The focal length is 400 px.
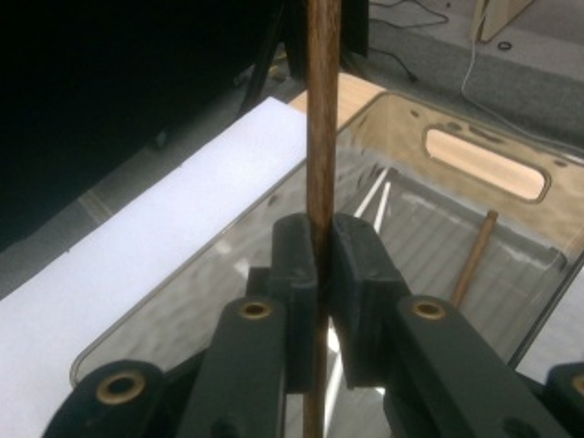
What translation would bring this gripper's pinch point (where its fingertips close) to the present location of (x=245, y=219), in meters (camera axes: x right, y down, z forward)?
(-0.035, -0.006, 0.126)

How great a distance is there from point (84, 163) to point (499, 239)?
122.1 cm

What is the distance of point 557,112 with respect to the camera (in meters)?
1.267

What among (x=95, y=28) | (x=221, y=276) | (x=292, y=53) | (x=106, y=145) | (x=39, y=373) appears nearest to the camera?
(x=221, y=276)

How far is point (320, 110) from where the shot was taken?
0.085 metres

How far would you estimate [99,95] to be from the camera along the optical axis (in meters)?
1.115

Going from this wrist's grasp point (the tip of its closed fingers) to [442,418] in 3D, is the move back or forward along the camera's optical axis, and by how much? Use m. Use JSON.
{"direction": "back", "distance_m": 0.061}

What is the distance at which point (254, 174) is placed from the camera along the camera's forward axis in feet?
1.187

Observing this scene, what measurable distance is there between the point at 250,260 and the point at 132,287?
110mm

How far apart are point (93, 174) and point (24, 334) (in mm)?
1071

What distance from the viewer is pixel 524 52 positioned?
1465mm

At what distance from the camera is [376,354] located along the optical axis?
76 mm

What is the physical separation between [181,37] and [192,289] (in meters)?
1.191

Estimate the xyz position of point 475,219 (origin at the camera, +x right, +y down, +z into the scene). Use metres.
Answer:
(0.134, 0.001, 0.291)

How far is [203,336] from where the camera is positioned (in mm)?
265

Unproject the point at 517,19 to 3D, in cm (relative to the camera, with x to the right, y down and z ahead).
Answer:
(89.9, -79.7, 158.9)

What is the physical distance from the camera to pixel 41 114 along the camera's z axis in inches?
39.91

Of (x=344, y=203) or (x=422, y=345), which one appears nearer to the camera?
(x=422, y=345)

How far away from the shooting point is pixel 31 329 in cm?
29.7

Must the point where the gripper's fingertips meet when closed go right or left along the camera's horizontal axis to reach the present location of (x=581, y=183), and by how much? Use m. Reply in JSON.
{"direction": "right", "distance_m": 0.157}

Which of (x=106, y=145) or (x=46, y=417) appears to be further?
(x=106, y=145)

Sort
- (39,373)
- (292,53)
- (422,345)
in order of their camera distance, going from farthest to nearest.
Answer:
(292,53) > (39,373) > (422,345)

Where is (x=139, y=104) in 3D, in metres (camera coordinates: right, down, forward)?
(-0.481, -0.360, 1.238)

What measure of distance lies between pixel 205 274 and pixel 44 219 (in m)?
1.201

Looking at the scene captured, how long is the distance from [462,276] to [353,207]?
9.6cm

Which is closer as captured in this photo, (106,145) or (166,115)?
(106,145)

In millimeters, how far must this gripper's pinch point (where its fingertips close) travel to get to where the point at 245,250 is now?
148
